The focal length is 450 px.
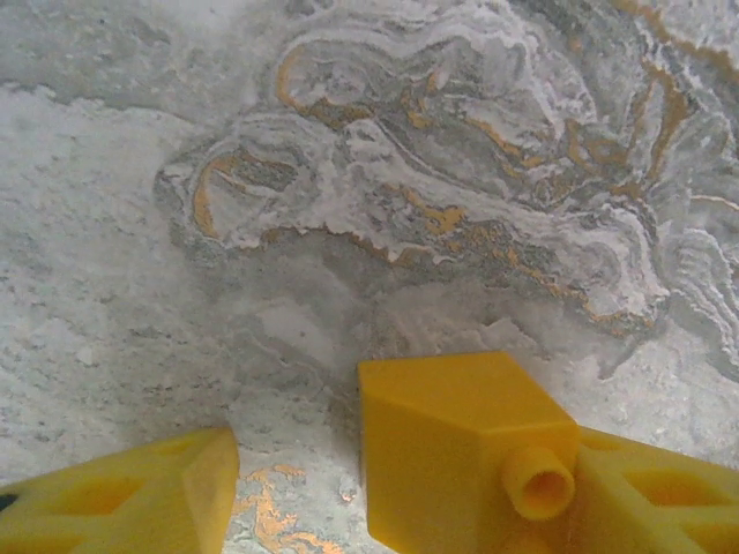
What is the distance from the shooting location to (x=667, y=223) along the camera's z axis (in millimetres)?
94

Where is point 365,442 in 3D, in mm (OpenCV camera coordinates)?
(-2, 30, 81)

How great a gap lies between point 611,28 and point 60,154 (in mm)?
101

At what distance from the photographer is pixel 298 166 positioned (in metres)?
0.082

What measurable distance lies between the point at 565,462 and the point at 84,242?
3.56 inches

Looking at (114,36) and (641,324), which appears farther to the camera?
(641,324)

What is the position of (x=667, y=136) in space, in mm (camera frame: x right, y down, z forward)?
(59, -28, 90)

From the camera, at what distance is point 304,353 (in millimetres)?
91

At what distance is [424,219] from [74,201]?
0.063m

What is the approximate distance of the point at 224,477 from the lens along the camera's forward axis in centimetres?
8.7

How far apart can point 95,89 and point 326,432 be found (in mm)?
77

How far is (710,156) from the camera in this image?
9.2cm

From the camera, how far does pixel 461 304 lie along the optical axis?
92 millimetres

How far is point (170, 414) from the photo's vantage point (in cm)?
9.0

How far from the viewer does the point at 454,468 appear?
0.229ft

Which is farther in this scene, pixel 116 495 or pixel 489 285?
pixel 489 285

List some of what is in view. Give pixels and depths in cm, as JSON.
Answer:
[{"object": "yellow lego", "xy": [462, 451], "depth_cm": 6.9}]
